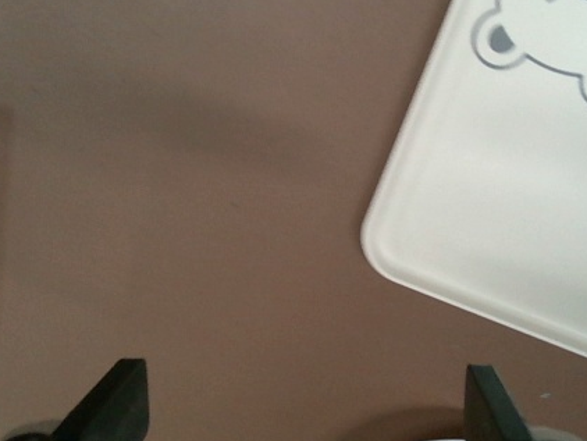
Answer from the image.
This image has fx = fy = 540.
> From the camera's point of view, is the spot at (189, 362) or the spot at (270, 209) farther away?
spot at (189, 362)
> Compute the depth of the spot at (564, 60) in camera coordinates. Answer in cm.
30.6
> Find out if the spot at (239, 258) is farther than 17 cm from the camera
Yes.
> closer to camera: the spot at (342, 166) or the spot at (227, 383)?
spot at (342, 166)
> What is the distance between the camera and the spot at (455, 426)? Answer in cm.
41.3
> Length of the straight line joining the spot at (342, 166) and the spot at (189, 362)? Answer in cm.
21.0
